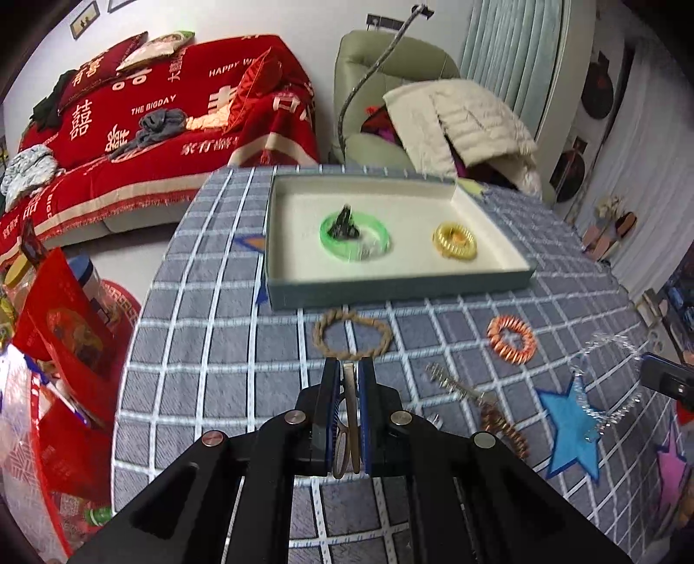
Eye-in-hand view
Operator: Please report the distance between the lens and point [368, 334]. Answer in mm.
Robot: About 217 millimeters from the camera.
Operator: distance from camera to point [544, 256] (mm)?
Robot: About 348 millimeters.
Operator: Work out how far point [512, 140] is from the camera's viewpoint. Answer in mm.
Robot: Roughly 582 millimeters from the viewpoint.
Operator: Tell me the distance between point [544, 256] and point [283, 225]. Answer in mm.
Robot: Around 397 millimeters.
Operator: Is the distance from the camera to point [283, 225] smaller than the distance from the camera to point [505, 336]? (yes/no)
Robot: No
